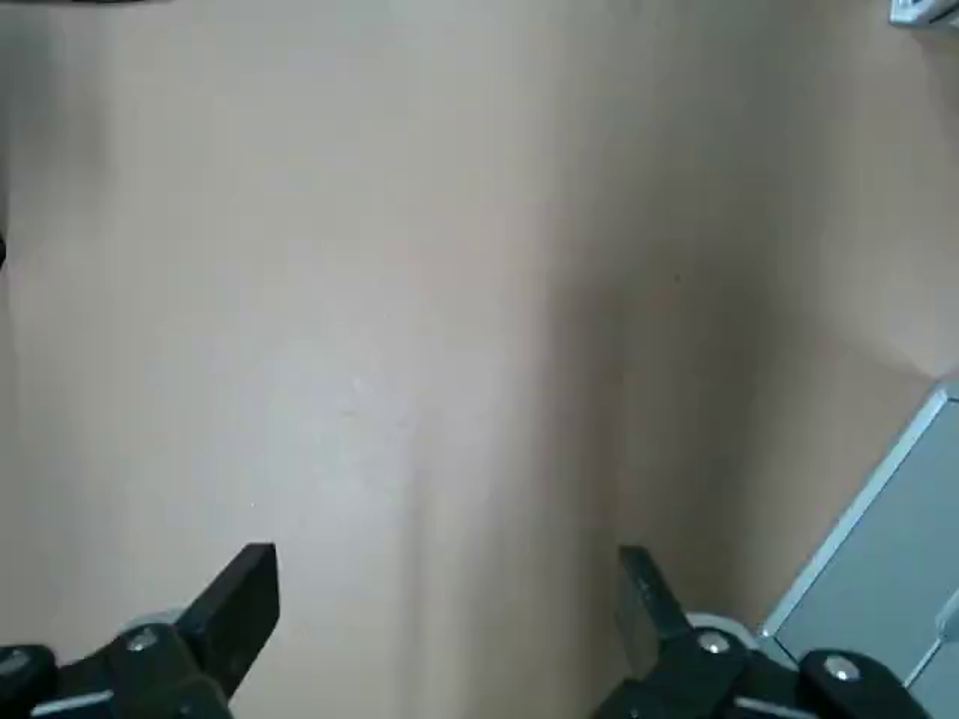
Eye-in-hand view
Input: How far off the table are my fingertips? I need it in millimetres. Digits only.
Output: 459
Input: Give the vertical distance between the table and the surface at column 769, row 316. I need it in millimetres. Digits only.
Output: 0
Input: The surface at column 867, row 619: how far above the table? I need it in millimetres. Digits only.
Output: 98
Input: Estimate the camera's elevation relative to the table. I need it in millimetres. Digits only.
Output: 609
